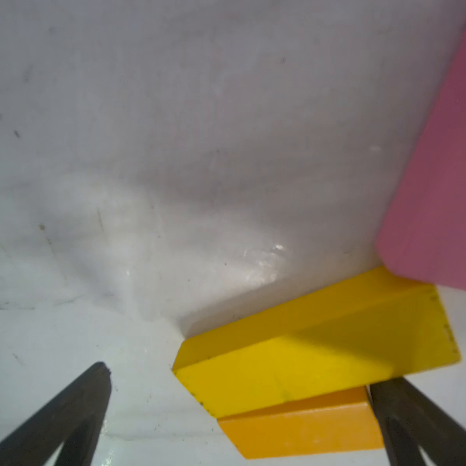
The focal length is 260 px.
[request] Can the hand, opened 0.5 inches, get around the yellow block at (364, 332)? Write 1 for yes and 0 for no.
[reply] 0
